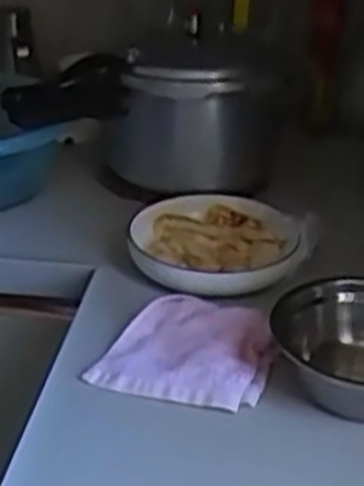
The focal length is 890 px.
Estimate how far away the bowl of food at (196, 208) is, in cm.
96.0
